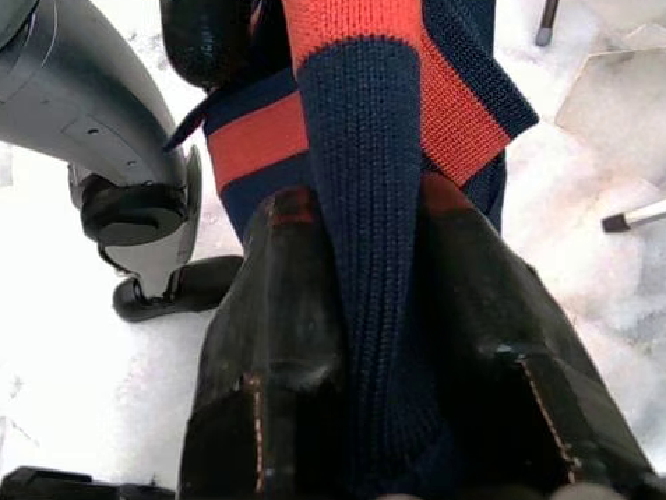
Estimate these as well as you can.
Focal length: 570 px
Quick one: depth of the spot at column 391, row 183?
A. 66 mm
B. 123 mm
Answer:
A
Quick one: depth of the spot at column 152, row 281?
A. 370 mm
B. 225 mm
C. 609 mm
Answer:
C
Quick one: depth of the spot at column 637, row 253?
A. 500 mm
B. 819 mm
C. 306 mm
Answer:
B
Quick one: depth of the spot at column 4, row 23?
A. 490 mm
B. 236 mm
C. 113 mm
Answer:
B
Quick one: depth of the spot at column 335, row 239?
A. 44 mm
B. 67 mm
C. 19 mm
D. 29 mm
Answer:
B
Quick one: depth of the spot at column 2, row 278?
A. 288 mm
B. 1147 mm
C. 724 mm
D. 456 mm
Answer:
C
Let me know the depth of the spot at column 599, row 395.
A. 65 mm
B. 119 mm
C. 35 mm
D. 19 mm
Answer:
A
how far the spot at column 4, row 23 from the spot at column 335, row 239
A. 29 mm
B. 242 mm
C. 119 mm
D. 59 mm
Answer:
B
